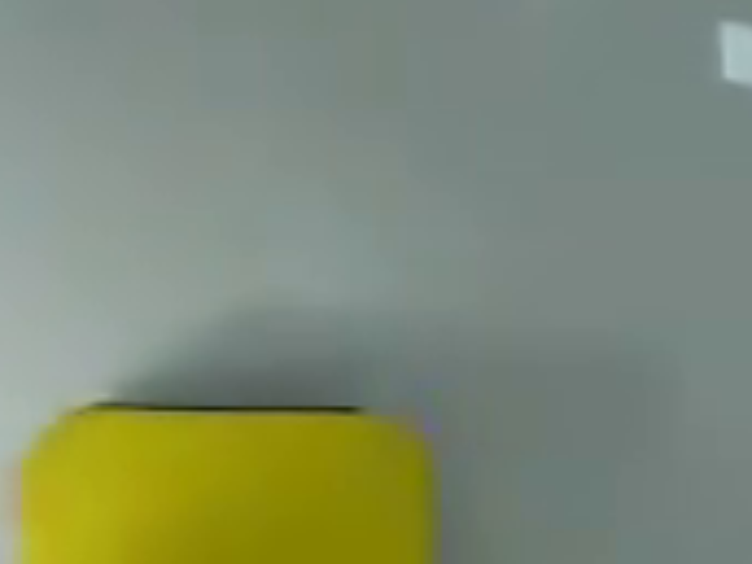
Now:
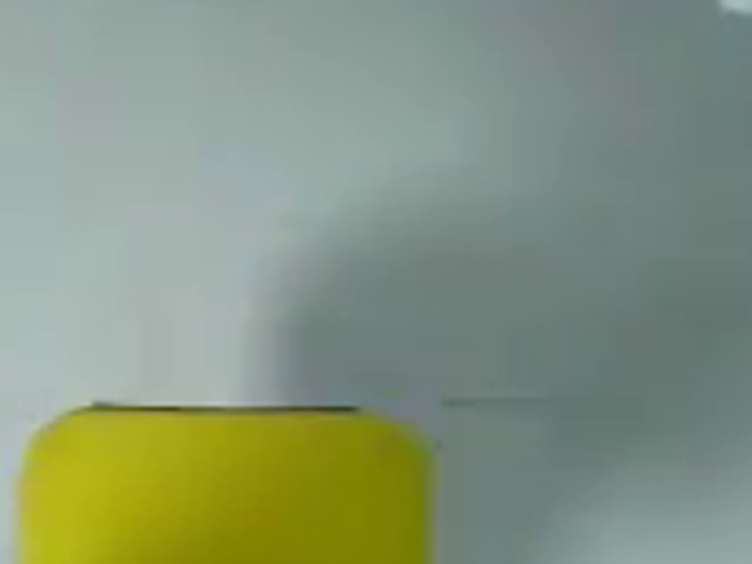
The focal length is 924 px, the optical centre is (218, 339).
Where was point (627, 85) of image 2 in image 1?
[596, 279]
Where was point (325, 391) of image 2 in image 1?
out of view
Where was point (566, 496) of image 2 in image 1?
out of view
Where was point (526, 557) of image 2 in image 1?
out of view
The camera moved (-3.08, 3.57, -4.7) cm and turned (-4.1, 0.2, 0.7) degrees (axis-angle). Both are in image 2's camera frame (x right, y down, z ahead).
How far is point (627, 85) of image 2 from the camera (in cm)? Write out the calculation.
In image 1: (596, 279)
Lens distortion: too large to triangulate
Depth by eye ≈ 18.2 cm
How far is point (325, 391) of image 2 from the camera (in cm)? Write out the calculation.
In image 1: out of view, so can't triangulate
Depth by eye ≈ 18.7 cm
